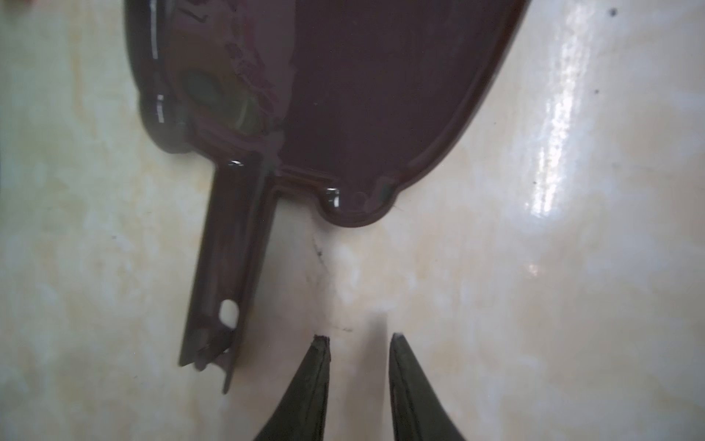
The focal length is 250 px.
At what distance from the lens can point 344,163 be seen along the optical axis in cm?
10.3

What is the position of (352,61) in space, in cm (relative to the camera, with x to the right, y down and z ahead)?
(-0.2, -5.7, 10.1)

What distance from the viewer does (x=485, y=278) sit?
0.100 metres

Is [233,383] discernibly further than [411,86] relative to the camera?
Yes

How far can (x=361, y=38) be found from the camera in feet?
0.329

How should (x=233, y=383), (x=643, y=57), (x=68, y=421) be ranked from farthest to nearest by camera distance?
(x=68, y=421) > (x=233, y=383) > (x=643, y=57)

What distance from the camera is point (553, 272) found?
0.093 metres

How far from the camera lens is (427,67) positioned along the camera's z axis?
0.315ft

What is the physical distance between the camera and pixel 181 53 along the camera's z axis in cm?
11.2

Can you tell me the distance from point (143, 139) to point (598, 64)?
0.691 feet

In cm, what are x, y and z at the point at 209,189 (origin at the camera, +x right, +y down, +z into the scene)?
(-7.7, -1.0, 12.9)

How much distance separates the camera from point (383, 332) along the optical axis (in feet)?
0.368

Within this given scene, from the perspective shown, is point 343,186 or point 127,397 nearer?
point 343,186

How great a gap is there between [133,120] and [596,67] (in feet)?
0.711

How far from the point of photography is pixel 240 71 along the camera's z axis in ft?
0.360

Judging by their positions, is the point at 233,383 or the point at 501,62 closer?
the point at 501,62

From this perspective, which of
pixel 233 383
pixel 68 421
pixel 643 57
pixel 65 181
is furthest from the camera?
pixel 68 421

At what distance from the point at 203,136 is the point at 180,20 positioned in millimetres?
50

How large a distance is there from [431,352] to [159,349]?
0.520ft

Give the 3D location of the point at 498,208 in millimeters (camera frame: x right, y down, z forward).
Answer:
(56, -1, 96)

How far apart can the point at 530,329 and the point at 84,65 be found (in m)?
0.265

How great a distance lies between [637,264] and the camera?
0.087 metres

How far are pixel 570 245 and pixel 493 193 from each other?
0.032m
